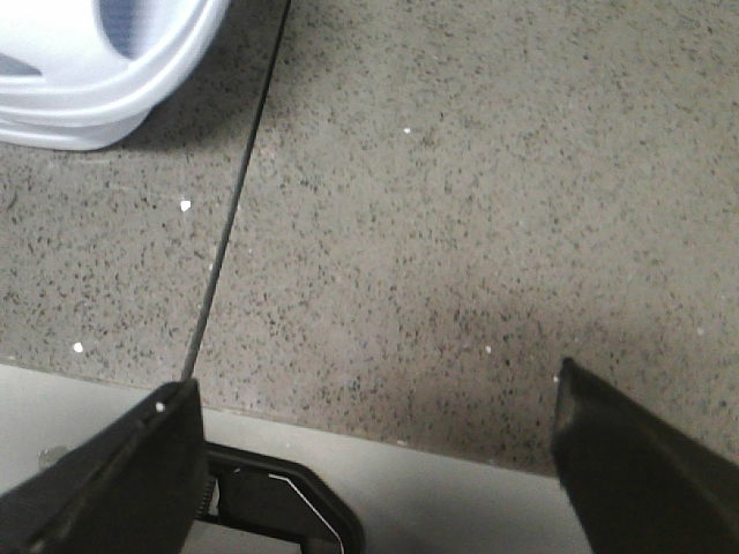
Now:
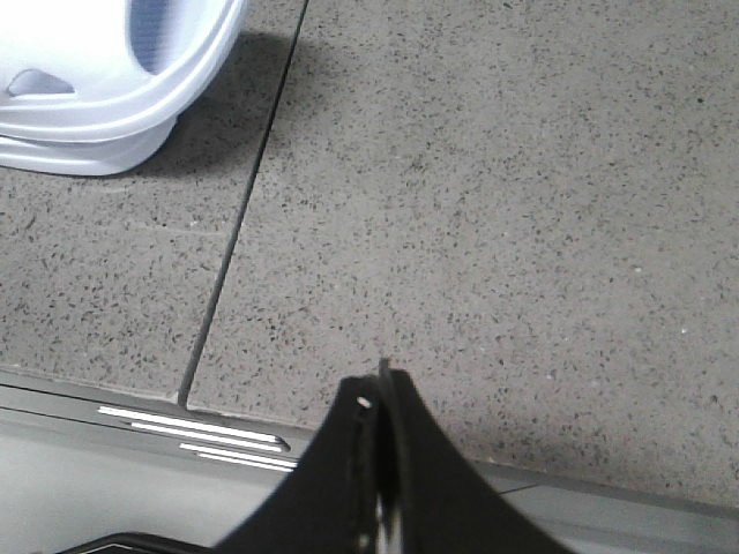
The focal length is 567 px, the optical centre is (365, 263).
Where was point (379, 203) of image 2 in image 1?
[385, 185]
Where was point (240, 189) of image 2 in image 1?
[235, 167]
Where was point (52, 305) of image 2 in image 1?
[42, 294]
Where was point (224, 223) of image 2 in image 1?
[218, 206]
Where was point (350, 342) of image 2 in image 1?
[352, 339]
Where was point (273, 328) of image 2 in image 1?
[272, 323]
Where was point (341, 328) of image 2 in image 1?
[342, 324]
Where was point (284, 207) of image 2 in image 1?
[283, 188]
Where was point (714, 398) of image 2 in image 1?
[723, 404]
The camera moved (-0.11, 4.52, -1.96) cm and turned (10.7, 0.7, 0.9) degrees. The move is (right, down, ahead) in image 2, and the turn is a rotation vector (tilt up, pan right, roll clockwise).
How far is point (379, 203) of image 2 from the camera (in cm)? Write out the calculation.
In image 1: (385, 185)
Lens distortion: small
Corrected for the turn = (385, 185) rotated by (-10.7, -0.7, -0.9) degrees = (378, 291)
Parallax in y = 291 − 203 = 88 px
Pixels from centre = 291 − 263 = 28 px
Depth = (focal length × move down − pixels from centre × move ahead) ÷ parallax = (567 × 4.52 − 28 × (-1.96)) ÷ 88 = (2562.84 − (-54.88)) ÷ 88 = 2617.72 ÷ 88 = 29.7 cm
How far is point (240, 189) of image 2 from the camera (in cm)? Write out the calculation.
In image 1: (235, 167)
Lens distortion: small
Corrected for the turn = (235, 167) rotated by (-10.7, -0.7, -0.9) degrees = (229, 276)
Parallax in y = 276 − 189 = 87 px
Pixels from centre = 276 − 263 = 13 px
Depth = (focal length × move down − pixels from centre × move ahead) ÷ parallax = (567 × 4.52 − 13 × (-1.96)) ÷ 87 = (2562.84 − (-25.48)) ÷ 87 = 2588.32 ÷ 87 = 29.8 cm
